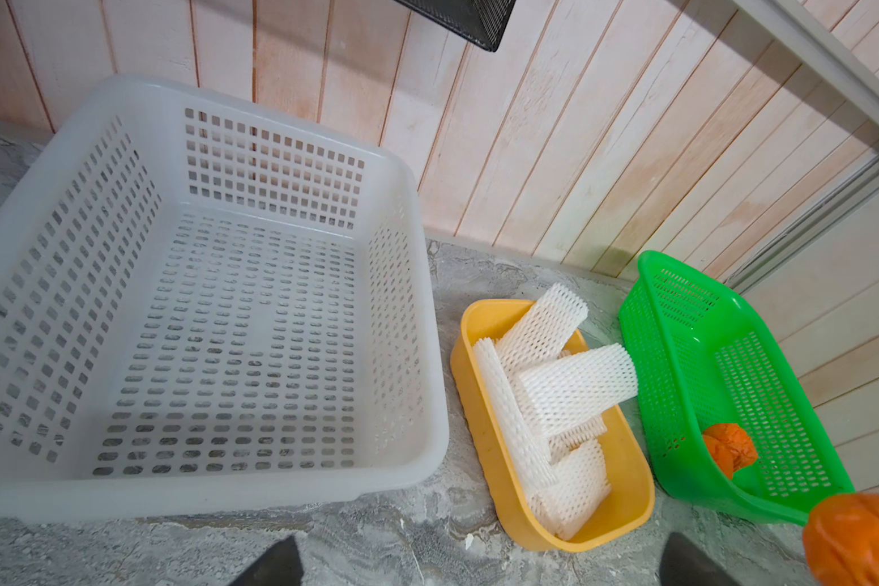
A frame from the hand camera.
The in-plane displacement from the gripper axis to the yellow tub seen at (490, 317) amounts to 0.01 metres to the right and 0.09 metres down.
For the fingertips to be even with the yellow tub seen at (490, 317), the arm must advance 0.33 metres.
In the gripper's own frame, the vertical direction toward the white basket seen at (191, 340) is down.
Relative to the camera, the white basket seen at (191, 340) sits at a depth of 0.33 metres.
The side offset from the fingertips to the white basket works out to 0.25 metres to the left.
